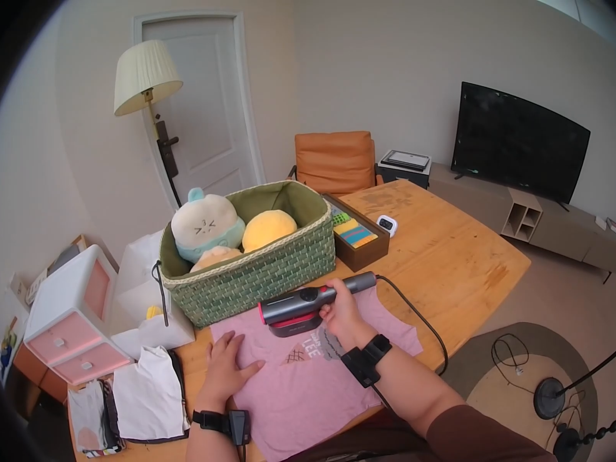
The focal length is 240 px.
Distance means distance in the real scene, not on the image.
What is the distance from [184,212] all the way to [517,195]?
6.504ft

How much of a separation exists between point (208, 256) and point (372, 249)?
0.403m

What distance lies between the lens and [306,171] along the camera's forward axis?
1.645 meters

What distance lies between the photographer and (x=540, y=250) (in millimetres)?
1101

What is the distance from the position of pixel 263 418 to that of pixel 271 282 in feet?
0.952

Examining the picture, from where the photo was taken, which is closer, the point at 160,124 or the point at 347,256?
the point at 347,256

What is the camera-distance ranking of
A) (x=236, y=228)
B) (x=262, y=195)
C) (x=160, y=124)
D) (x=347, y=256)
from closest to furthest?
(x=347, y=256) < (x=236, y=228) < (x=262, y=195) < (x=160, y=124)

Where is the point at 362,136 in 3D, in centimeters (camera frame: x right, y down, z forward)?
(37.9, -68.6, 157.7)

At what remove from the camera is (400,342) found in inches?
16.25

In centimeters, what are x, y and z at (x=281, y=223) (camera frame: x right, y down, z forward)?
(-7.2, -2.0, 63.1)

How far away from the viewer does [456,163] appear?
4.840 feet

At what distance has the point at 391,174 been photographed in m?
1.581

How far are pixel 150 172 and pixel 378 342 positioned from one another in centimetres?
153.4

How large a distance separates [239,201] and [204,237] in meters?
0.165

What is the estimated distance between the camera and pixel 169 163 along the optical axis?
4.411ft

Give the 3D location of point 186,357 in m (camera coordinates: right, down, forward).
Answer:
(-0.287, 0.280, 0.432)

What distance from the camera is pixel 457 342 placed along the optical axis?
390mm

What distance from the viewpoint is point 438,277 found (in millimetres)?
534

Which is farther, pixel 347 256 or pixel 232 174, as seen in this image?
pixel 232 174

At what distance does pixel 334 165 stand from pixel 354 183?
7.58 inches

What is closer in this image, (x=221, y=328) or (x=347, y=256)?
(x=221, y=328)

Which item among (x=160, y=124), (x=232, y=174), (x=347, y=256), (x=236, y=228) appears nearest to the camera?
(x=347, y=256)

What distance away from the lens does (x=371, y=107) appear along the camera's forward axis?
5.216ft
